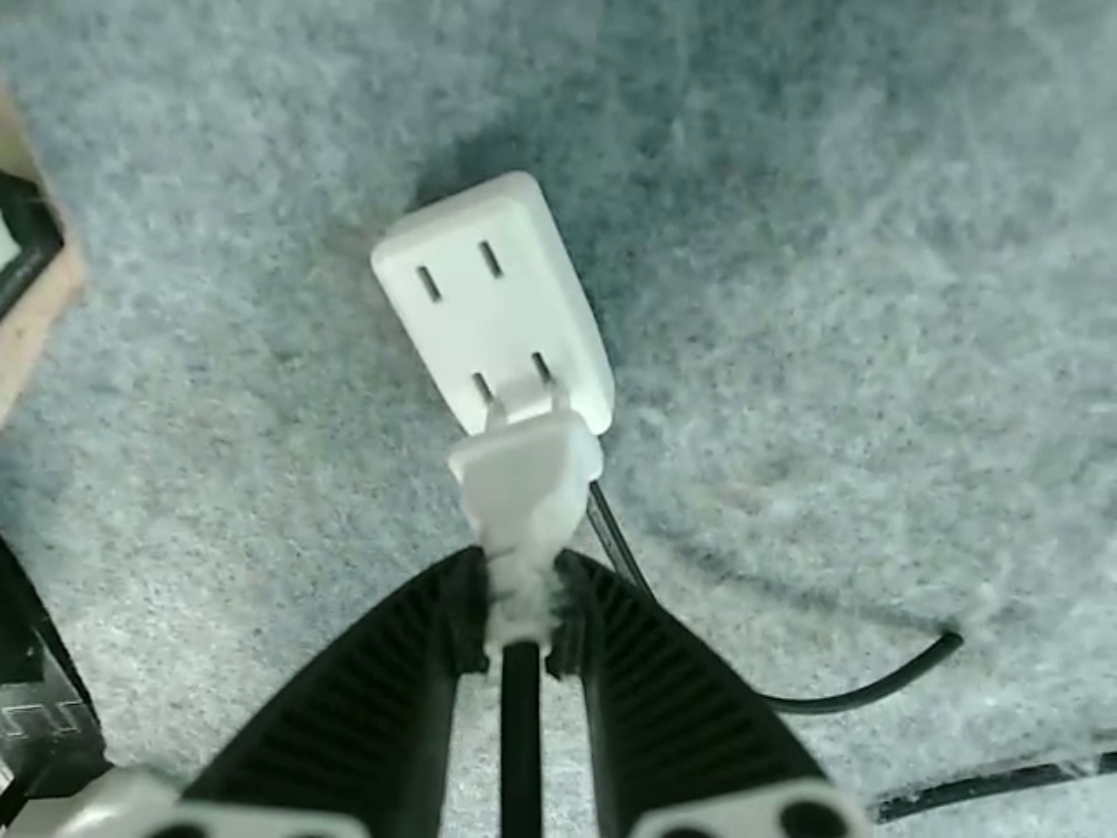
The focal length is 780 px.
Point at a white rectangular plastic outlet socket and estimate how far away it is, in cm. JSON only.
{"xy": [475, 271], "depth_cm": 13.5}
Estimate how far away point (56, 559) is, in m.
0.192
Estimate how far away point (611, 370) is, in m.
0.162
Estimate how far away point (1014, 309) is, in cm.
15.2
